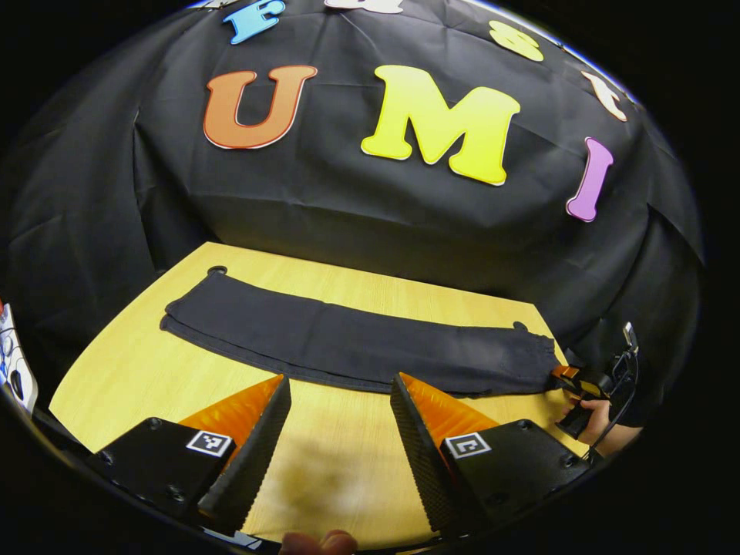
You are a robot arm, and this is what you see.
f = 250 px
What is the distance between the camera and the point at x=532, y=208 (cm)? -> The camera is 48.9 cm from the point at x=532, y=208.
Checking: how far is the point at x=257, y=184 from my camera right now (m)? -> Maybe 0.535 m.
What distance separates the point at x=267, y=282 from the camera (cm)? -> Estimated at 55.6 cm.
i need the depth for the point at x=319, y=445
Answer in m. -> It's about 0.253 m away.
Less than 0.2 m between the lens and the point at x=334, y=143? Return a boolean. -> false
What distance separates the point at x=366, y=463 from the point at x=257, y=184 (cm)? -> The distance is about 68.4 cm.
